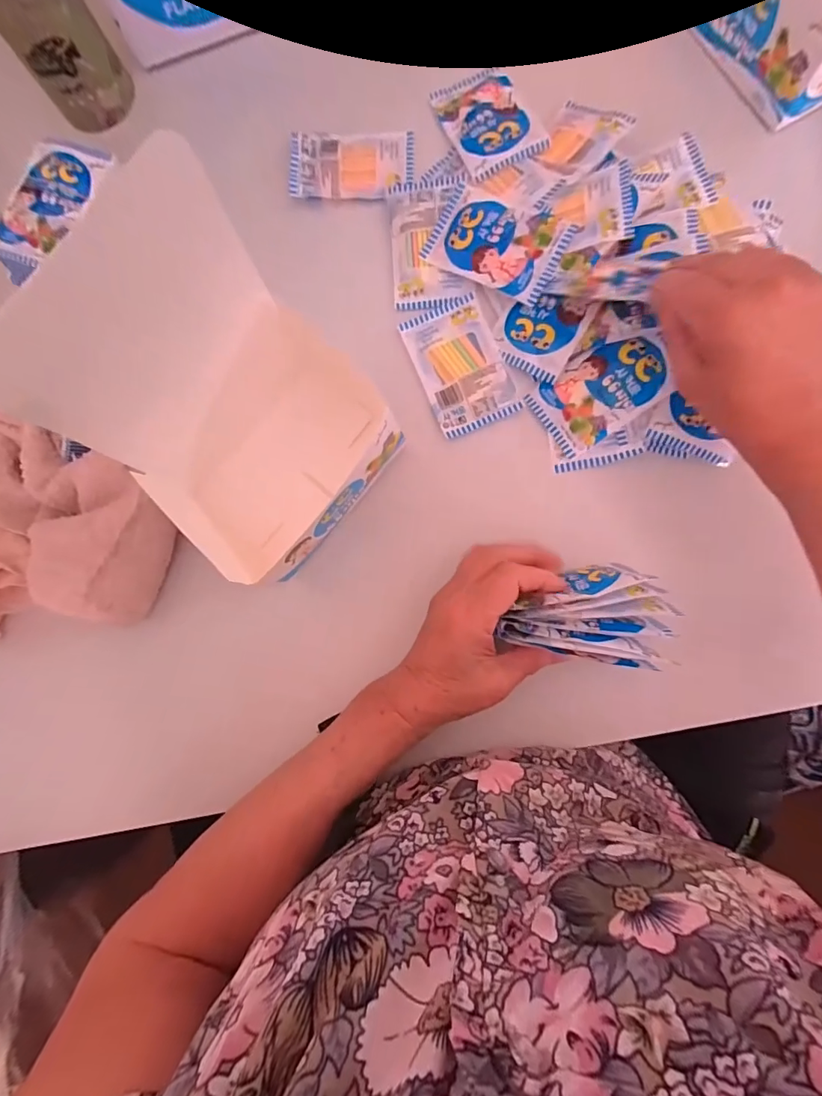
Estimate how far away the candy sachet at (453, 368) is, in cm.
36.2
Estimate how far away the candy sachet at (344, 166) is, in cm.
38.4
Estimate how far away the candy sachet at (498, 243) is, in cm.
35.0
